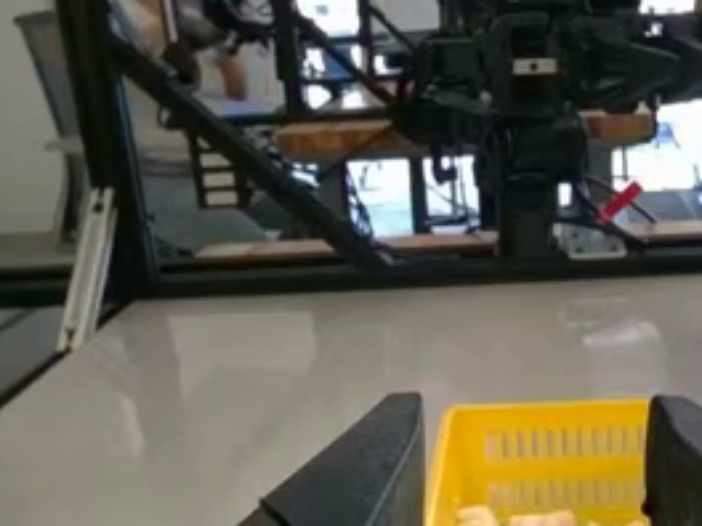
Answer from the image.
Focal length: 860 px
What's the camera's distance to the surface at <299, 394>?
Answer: approx. 63.8 cm
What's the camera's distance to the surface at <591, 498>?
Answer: approx. 39.4 cm
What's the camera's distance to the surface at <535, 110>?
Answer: approx. 67.2 cm
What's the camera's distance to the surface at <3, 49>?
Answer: approx. 342.8 cm
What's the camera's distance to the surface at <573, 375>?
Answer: approx. 60.2 cm
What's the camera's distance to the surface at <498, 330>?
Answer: approx. 70.9 cm
